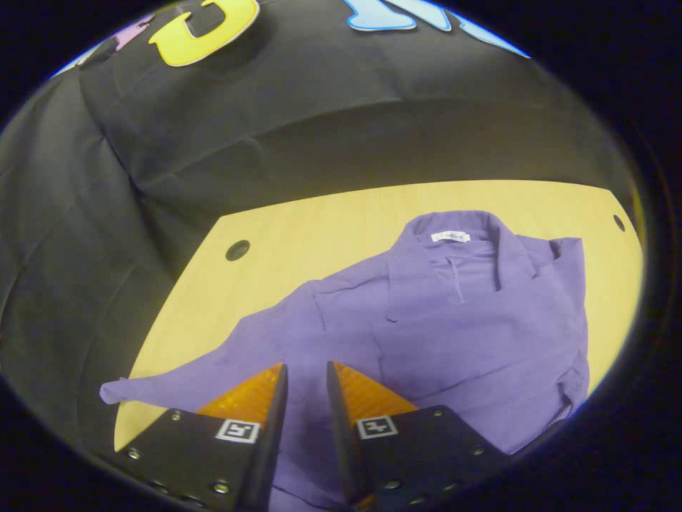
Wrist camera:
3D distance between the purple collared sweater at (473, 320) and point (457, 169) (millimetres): 328
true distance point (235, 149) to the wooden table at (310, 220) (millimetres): 246
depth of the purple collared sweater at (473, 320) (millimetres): 189
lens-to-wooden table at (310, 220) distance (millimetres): 430
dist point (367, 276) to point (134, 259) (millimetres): 726
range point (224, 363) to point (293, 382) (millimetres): 104
